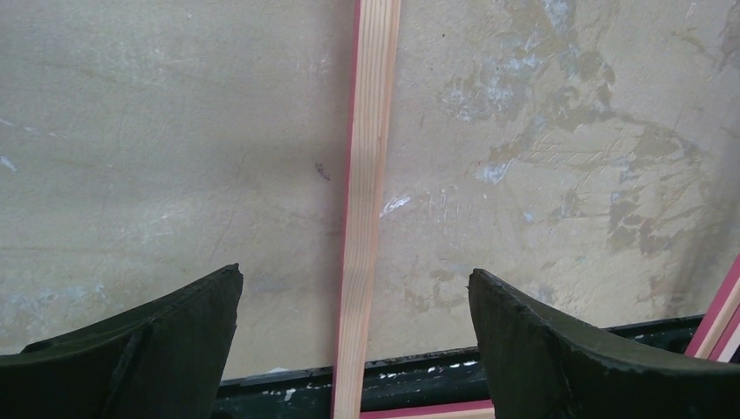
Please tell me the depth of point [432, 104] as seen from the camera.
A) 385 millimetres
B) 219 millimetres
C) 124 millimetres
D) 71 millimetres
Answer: B
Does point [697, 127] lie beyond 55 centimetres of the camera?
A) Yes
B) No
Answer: B
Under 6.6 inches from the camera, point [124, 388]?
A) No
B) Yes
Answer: B
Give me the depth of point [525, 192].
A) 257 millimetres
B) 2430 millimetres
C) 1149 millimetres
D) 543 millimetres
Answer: A
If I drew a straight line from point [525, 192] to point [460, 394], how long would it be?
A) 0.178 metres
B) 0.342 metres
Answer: A
